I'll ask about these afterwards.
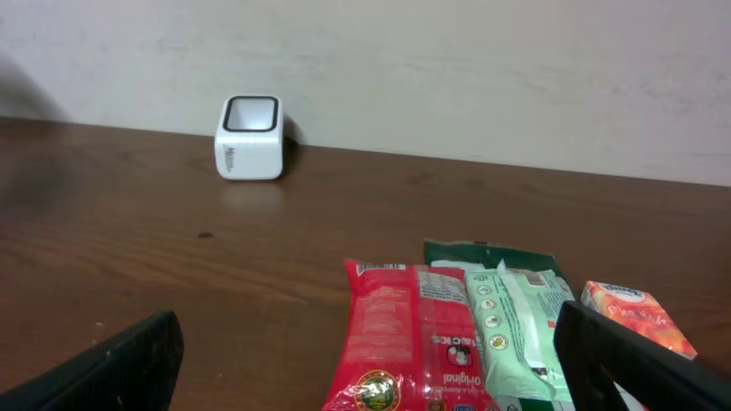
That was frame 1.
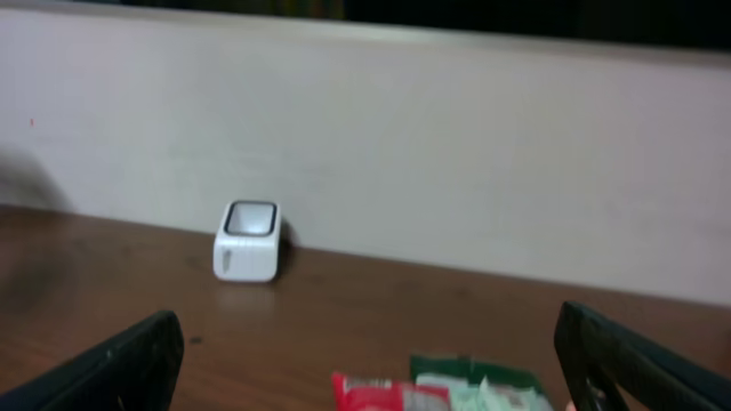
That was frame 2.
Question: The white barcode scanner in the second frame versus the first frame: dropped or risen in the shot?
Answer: Dropped.

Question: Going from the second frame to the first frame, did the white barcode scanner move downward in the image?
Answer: No.

